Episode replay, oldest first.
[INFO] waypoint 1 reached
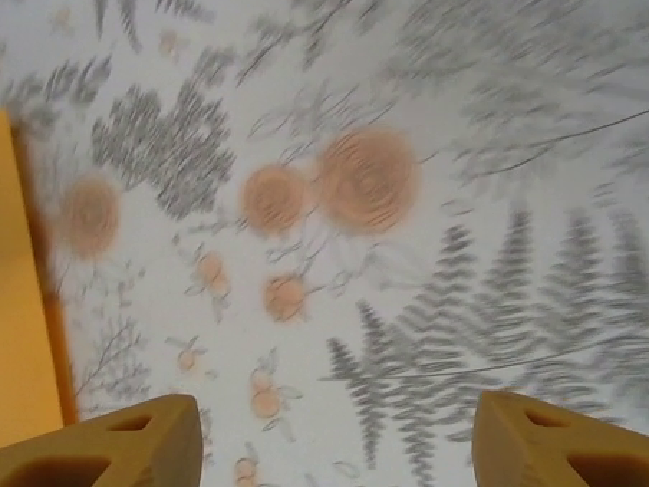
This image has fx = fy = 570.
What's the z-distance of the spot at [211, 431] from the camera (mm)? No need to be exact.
246 mm.

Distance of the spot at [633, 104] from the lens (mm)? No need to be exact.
169 mm.

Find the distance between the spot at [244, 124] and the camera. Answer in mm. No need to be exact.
234 mm.

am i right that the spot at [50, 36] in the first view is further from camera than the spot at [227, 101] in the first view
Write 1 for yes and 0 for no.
1

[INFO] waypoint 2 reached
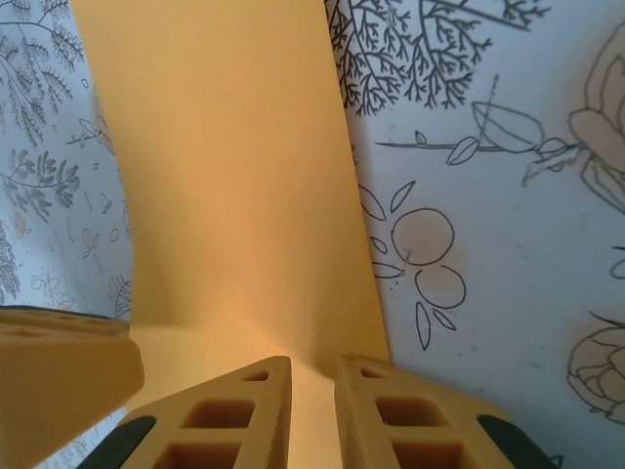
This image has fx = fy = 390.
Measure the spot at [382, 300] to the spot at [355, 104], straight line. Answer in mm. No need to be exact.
41 mm.

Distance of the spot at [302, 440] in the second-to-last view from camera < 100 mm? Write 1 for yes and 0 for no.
0

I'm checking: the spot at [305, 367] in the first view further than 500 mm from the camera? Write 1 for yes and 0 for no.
0

